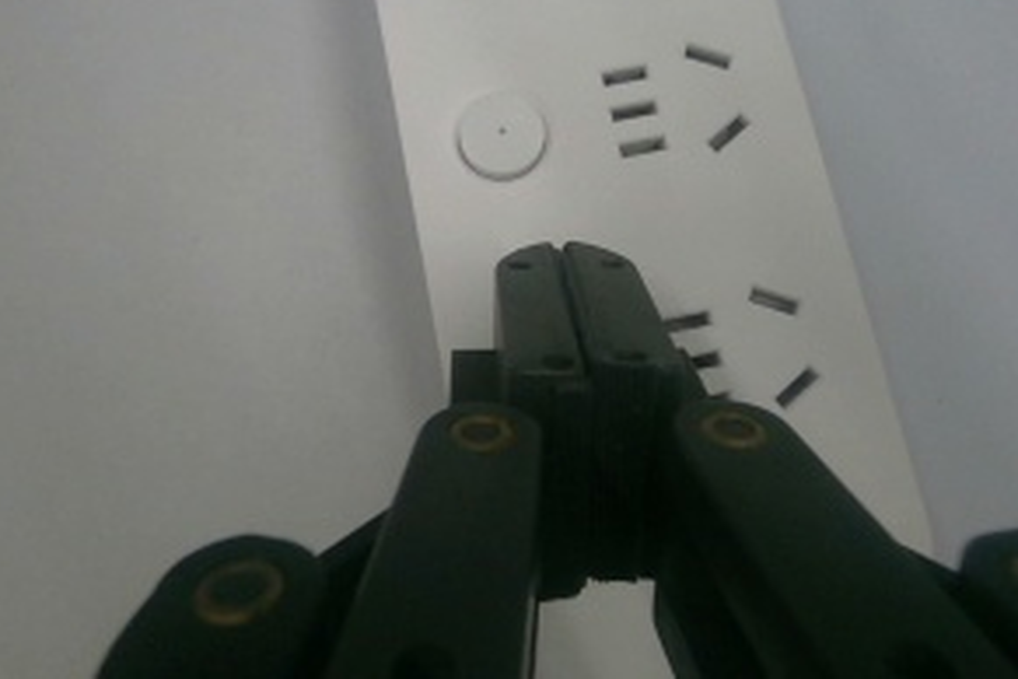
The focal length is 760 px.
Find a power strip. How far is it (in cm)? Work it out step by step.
Pixel: (606, 127)
Edge pixels: (423, 258), (816, 144)
Apparent span = sqrt((816 - 423)**2 + (258 - 144)**2) = 409 px
Real span ~ 6.6 cm
Distance = focal length * real span / apparent span = 760 * 6.6 / 409 = 12.3 cm
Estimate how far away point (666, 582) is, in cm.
7.1
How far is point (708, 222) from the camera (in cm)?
12.0
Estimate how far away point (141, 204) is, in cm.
15.8
